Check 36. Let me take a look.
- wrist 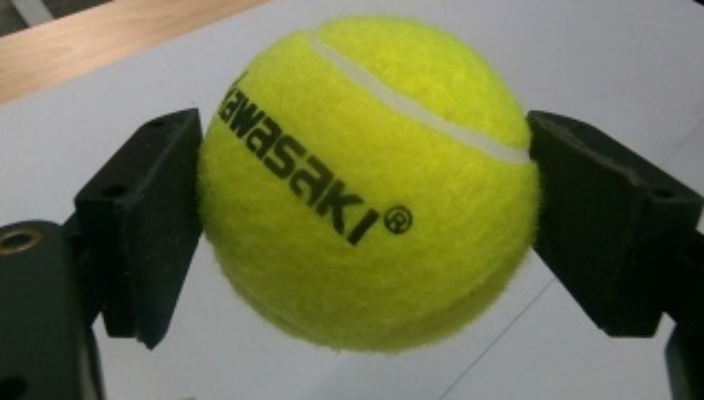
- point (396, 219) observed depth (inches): 3.2
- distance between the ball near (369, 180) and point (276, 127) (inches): 0.8
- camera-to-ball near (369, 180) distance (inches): 3.2
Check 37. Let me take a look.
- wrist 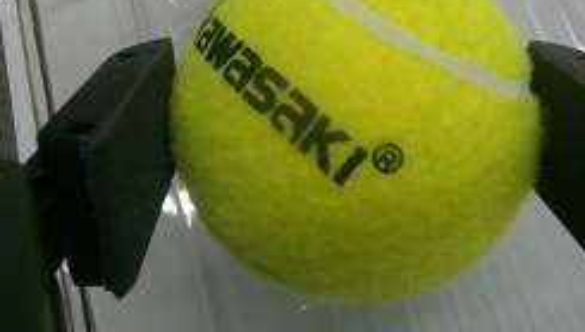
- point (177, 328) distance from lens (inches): 6.2
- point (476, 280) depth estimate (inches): 6.1
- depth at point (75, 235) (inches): 3.2
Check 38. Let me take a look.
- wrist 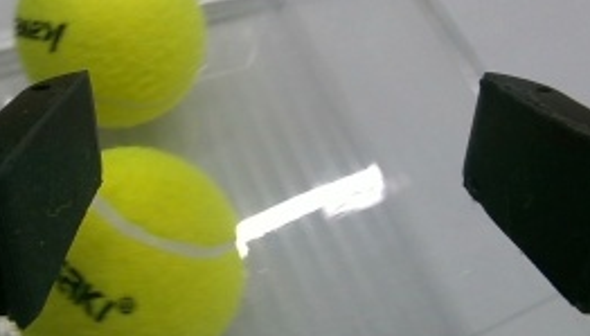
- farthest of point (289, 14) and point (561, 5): point (561, 5)
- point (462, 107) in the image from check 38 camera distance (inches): 9.6
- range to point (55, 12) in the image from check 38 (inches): 5.6
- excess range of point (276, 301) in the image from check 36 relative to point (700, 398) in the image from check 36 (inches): 0.8
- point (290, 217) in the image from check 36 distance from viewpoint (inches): 3.4
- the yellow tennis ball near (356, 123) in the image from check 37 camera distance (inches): 3.2
